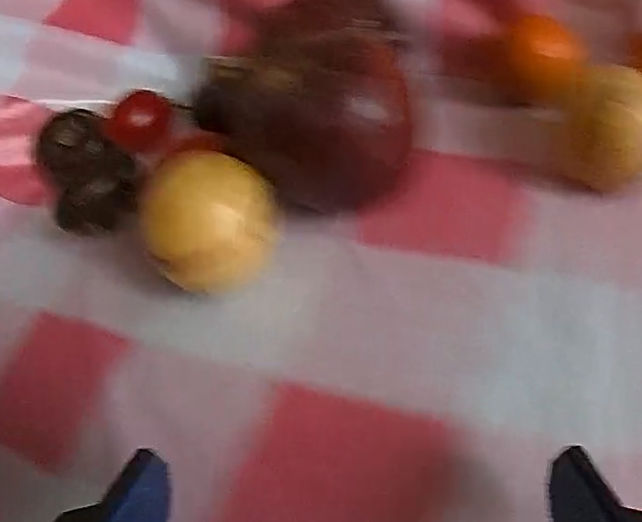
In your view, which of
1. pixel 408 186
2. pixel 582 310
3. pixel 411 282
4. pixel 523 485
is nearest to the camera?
pixel 523 485

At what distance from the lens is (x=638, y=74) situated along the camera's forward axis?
6.35 inches

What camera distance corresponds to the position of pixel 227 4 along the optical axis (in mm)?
275

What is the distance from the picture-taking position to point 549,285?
16.4 centimetres

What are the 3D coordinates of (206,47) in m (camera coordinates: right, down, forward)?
(-0.063, -0.117, 0.289)

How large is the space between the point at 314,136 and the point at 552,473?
4.62 inches

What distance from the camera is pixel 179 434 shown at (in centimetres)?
15.7

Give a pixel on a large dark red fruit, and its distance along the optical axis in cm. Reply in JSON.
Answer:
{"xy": [329, 114], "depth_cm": 16.9}

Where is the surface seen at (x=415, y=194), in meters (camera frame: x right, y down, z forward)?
(0.034, -0.025, 0.205)

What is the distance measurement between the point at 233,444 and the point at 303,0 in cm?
18.5

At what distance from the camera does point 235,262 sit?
6.79 inches

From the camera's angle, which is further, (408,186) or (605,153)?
(408,186)

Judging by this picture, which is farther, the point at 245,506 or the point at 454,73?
the point at 454,73

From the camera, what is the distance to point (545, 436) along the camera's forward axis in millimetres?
131

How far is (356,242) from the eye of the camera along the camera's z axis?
19.4 cm

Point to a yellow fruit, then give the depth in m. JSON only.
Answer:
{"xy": [207, 219], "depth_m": 0.167}

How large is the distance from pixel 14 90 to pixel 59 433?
19.5cm

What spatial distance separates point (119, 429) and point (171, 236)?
6.2cm

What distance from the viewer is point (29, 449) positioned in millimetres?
165
